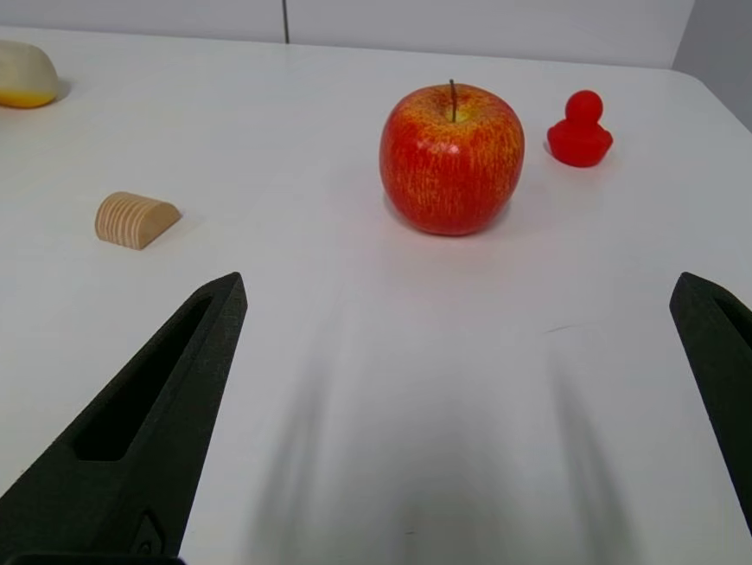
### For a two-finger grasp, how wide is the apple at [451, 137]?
About 7.5 centimeters

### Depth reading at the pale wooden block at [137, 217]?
About 28.3 centimeters

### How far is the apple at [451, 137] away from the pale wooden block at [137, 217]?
About 16.4 centimeters

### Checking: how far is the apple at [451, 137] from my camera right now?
About 27.7 centimeters

